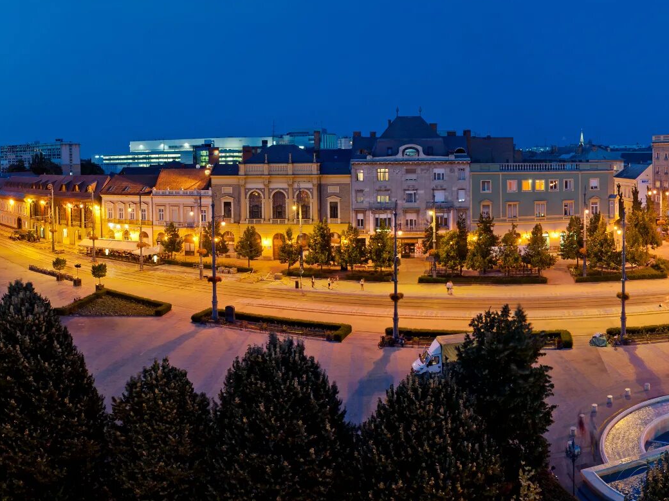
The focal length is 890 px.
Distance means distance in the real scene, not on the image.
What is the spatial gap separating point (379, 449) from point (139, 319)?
3088 centimetres

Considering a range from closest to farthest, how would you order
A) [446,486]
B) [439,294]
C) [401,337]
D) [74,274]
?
[446,486]
[401,337]
[439,294]
[74,274]

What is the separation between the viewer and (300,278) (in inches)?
2394

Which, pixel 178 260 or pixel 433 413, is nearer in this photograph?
pixel 433 413

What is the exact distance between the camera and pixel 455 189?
73652 millimetres

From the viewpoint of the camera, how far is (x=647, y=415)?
30.1 m

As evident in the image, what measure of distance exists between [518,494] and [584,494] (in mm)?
6309

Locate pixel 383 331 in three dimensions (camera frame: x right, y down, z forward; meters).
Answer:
(2.36, 3.98, 43.48)

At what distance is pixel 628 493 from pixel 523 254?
42.3 metres

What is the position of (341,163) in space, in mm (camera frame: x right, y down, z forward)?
(615, -7488, 76804)

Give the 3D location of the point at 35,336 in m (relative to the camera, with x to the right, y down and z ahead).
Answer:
(-7.50, 2.17, 21.98)

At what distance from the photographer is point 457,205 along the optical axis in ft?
242

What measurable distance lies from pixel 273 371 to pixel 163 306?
30.2 meters

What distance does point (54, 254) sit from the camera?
77.9 metres

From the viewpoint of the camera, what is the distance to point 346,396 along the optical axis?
32.1 meters

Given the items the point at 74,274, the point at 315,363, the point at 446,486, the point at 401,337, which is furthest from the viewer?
the point at 74,274

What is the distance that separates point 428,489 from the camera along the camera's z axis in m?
17.8

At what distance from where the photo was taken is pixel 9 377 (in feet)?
69.7

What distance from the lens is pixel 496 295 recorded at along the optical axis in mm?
53215

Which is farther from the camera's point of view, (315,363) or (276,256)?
(276,256)

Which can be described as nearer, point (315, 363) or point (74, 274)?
point (315, 363)

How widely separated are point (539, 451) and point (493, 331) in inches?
128

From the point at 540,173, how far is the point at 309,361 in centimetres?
5813
